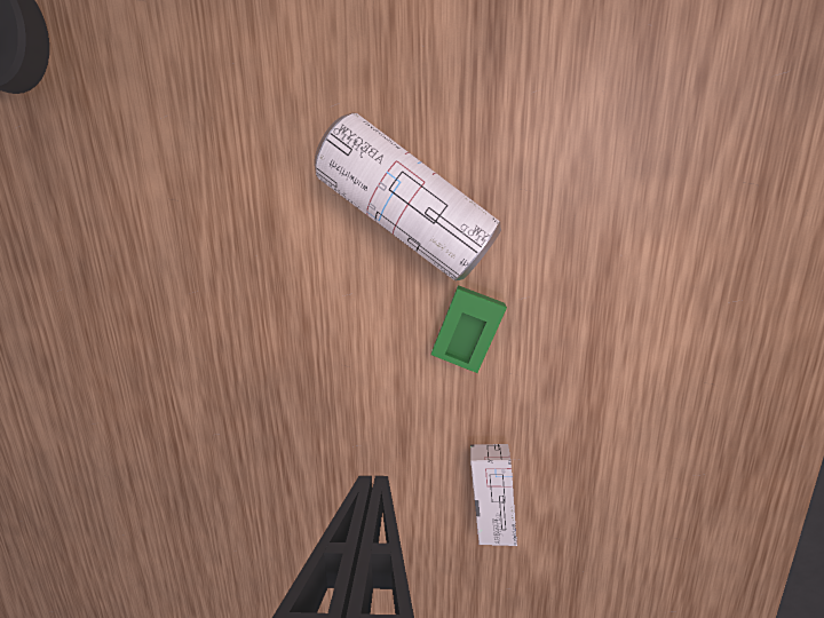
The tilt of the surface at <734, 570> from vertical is 90°.
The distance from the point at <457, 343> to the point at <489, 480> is 12 cm.
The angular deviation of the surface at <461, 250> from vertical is 82°.
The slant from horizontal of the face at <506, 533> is 0°.
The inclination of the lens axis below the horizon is 74°.
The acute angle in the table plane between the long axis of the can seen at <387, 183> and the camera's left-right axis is 36°.
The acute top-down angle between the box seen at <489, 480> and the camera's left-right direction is 83°.
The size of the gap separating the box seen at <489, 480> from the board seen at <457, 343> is 8 cm.
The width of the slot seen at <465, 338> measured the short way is 2 cm.
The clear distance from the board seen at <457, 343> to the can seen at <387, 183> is 1 cm.
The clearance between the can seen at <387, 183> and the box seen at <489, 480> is 16 cm.
